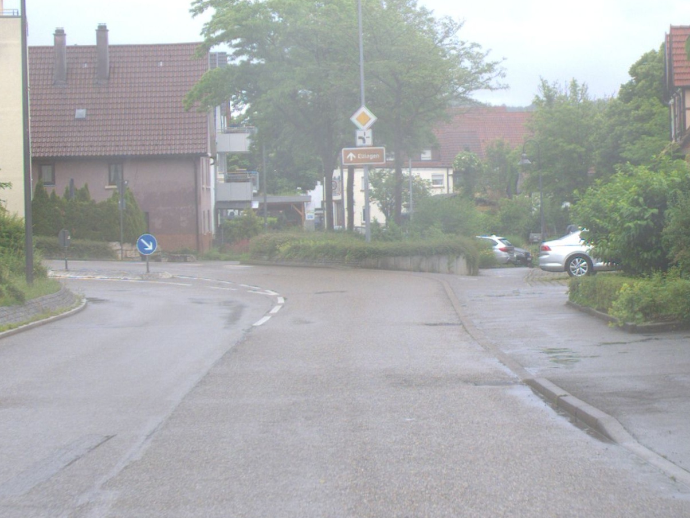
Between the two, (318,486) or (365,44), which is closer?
(318,486)

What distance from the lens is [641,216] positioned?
96.0 ft

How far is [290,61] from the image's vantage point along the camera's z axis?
6512 centimetres

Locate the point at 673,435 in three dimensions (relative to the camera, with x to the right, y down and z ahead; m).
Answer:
(2.32, 1.24, 13.81)

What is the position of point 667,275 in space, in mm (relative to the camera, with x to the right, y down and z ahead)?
(4907, 240, 29772)

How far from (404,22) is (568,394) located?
4539 centimetres

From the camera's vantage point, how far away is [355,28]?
200 ft

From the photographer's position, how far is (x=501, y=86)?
60.5m

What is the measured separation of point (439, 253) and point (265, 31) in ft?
35.6

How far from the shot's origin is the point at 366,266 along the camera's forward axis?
5869 centimetres

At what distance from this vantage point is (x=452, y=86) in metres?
60.6

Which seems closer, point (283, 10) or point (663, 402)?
point (663, 402)

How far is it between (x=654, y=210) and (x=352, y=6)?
36563mm

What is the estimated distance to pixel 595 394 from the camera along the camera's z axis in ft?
55.9

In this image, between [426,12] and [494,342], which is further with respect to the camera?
[426,12]

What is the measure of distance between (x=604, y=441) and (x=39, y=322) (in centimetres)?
1794

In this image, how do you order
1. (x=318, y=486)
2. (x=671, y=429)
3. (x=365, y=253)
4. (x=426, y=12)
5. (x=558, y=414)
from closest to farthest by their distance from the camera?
(x=318, y=486), (x=671, y=429), (x=558, y=414), (x=365, y=253), (x=426, y=12)

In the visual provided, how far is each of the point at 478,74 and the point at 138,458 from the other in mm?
47691

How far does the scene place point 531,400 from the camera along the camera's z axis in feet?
57.0

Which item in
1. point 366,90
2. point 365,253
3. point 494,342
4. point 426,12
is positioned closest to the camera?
point 494,342

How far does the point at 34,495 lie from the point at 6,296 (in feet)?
72.7

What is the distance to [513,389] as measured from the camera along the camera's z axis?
18923 millimetres

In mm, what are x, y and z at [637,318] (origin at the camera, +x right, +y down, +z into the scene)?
(3880, 780, 25971)
